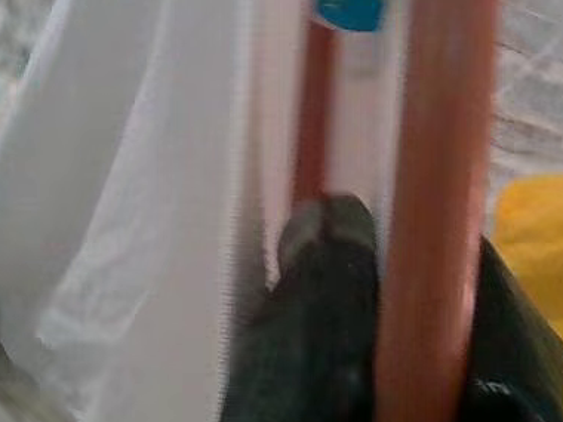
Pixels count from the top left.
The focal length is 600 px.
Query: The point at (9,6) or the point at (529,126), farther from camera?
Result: point at (529,126)
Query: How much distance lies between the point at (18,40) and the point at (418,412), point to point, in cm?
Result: 90.5
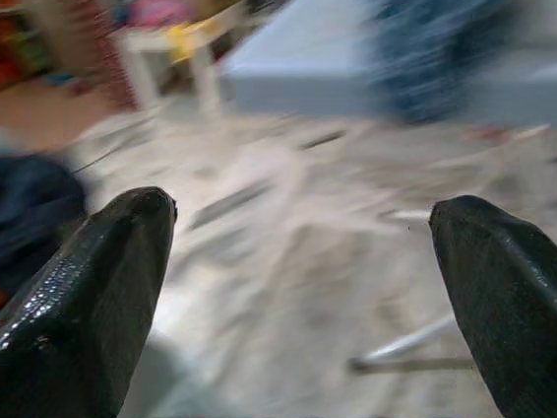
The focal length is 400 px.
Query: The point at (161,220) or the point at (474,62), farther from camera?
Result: point at (474,62)
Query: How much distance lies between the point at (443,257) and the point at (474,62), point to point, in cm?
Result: 21.6
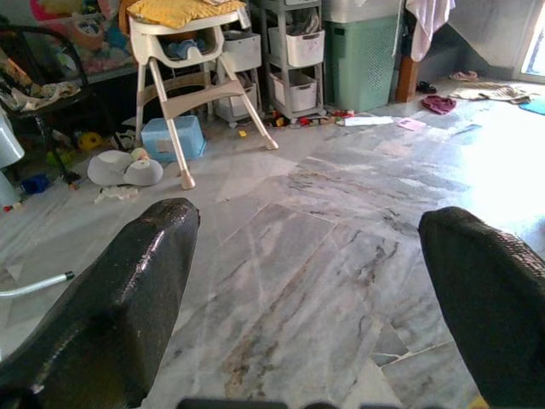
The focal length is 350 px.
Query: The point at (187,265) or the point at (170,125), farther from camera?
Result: point at (170,125)
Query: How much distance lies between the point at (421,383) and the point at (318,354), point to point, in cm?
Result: 25.0
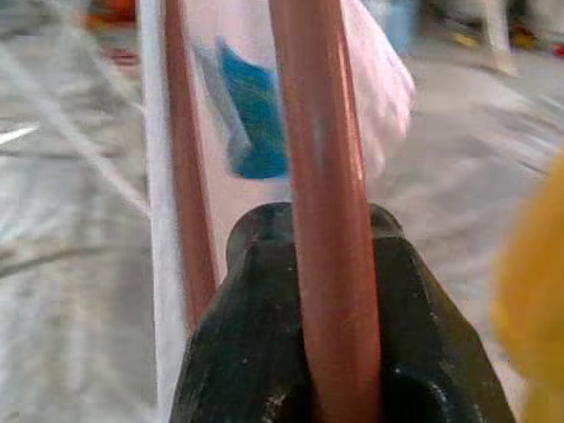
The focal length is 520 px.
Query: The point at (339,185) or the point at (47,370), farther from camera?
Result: point at (47,370)
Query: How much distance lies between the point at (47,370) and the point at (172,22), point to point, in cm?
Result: 93.8
